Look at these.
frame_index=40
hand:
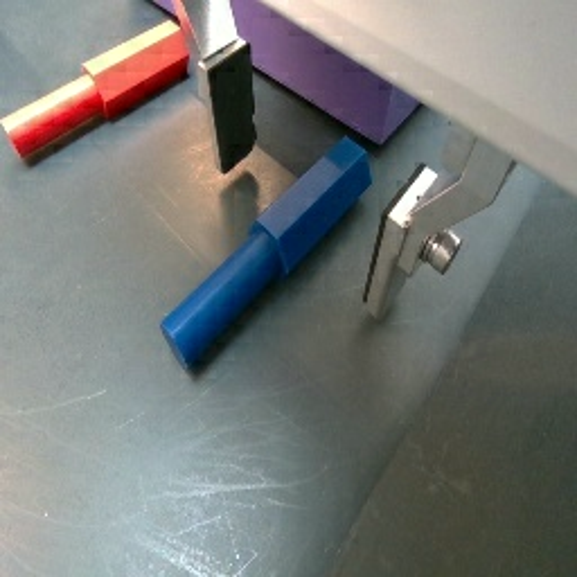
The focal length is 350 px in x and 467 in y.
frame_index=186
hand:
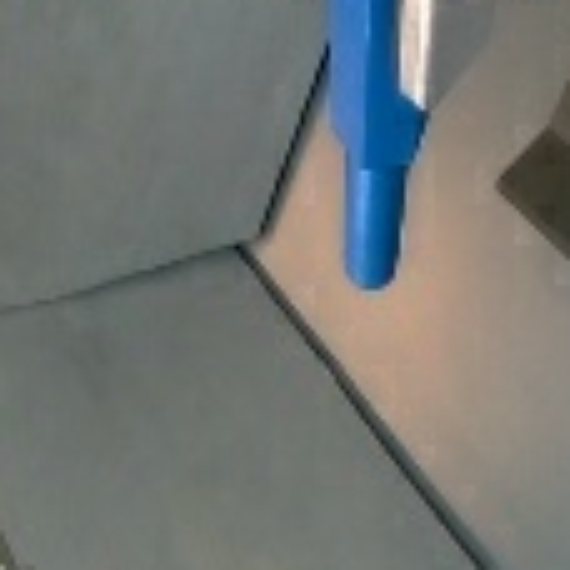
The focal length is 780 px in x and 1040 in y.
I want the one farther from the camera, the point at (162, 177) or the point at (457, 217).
The point at (162, 177), by depth.
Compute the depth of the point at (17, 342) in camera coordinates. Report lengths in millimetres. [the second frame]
Maybe 561mm.
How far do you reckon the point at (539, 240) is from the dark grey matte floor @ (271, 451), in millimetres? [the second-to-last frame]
Best guess: 117mm.
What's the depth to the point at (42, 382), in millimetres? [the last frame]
Estimated at 545mm.
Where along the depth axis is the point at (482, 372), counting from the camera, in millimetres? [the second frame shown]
It's roughly 441mm from the lens.
